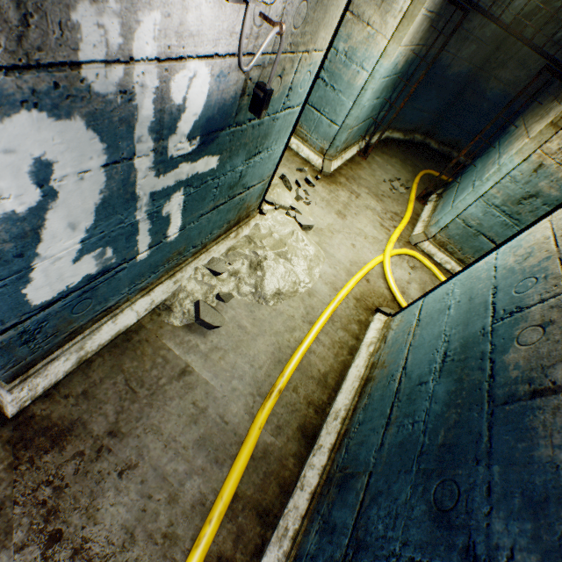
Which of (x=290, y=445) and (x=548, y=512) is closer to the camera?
(x=548, y=512)

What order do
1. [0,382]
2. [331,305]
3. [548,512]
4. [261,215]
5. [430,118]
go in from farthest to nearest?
[430,118]
[261,215]
[331,305]
[0,382]
[548,512]

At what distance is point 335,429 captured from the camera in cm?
200

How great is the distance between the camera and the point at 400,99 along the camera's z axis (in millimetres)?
5148

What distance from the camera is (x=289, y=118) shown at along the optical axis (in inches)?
79.2

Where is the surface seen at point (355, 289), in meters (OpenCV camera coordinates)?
(0.81, 0.09, 3.06)

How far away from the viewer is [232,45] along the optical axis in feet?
3.70

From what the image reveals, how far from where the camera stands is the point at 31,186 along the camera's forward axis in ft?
2.81

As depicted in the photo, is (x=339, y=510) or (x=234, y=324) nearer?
(x=339, y=510)

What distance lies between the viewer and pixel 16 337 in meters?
1.24

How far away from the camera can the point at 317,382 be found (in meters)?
2.28

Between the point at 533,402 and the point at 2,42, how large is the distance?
1.78m

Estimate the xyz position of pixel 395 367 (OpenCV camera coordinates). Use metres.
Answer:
(0.81, 0.61, 1.98)

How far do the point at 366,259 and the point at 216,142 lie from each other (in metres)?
2.43

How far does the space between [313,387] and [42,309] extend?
5.93ft

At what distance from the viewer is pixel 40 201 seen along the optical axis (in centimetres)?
91

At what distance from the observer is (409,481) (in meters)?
1.19

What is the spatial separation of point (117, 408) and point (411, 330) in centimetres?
208

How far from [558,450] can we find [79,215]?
5.78 ft

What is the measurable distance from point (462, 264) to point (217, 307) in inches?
137

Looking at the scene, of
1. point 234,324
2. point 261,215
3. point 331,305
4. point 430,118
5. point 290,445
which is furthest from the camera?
point 430,118

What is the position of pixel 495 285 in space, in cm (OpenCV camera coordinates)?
(126, 3, 164)

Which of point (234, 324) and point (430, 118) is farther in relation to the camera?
point (430, 118)
